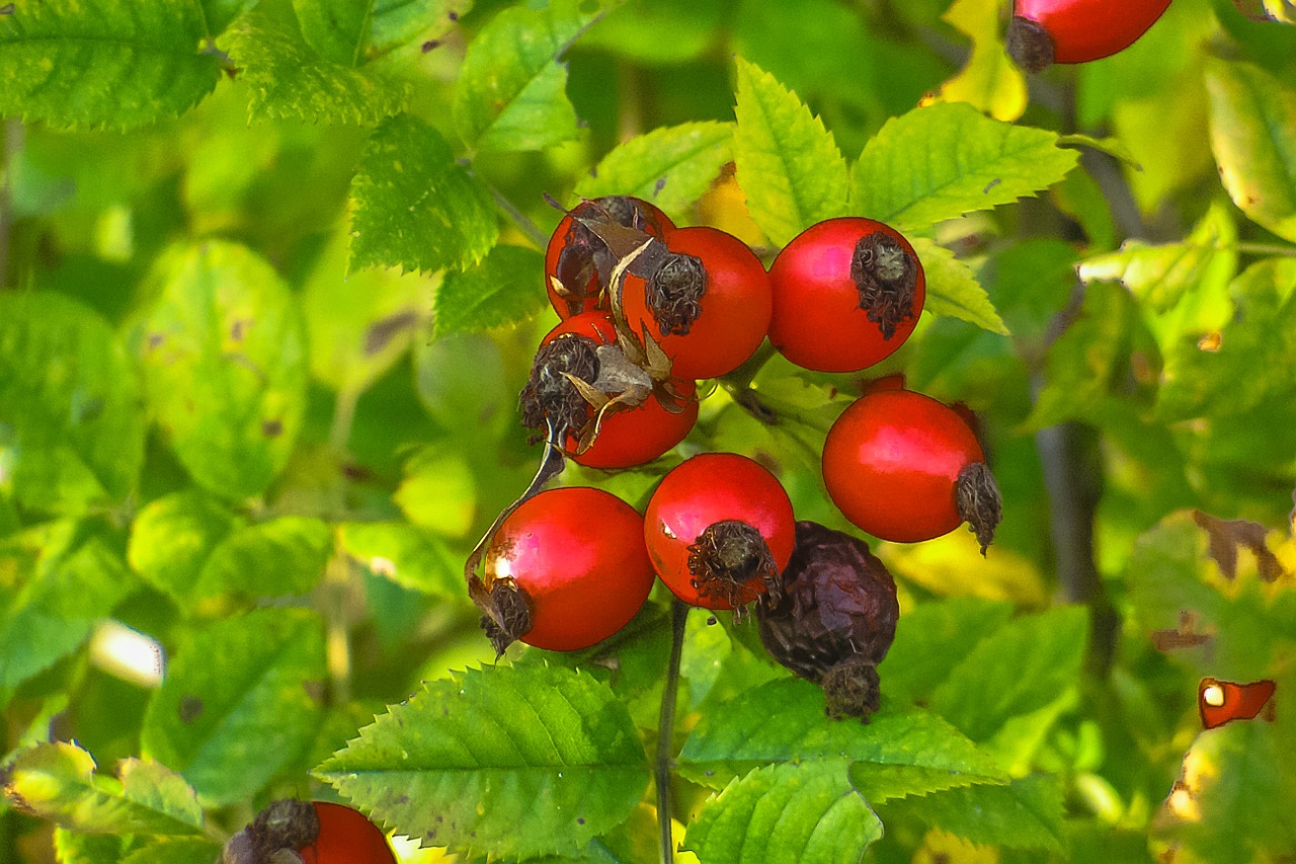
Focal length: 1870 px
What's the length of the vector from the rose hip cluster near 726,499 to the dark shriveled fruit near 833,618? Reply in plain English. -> The dark shriveled fruit near 833,618 lies at a distance from the rose hip cluster near 726,499 of about 0.7 inches.
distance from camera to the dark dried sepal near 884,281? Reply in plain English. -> From the lens, the dark dried sepal near 884,281 is about 6.7 inches away.
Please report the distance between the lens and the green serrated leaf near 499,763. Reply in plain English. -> From the lens, the green serrated leaf near 499,763 is about 6.9 inches away.
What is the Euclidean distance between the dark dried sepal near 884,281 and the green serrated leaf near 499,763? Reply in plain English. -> distance from the dark dried sepal near 884,281 to the green serrated leaf near 499,763 is roughly 2.2 inches
